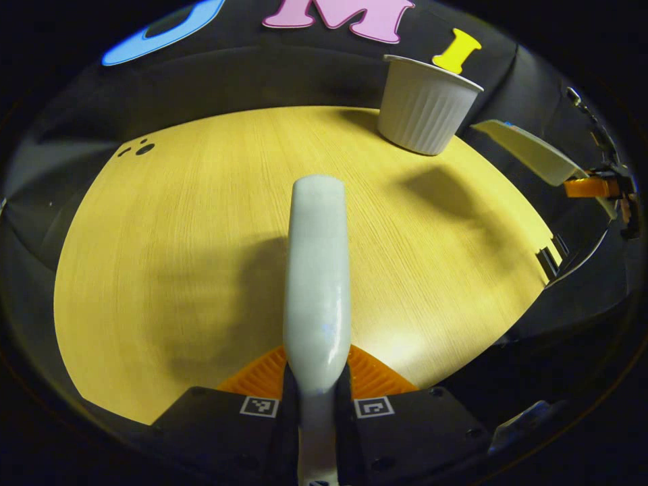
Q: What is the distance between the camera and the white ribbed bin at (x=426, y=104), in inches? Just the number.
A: 11.6
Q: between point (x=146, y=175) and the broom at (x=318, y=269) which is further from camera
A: point (x=146, y=175)
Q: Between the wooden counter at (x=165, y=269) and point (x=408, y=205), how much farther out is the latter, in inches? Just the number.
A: 3.8
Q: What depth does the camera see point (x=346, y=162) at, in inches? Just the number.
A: 12.7
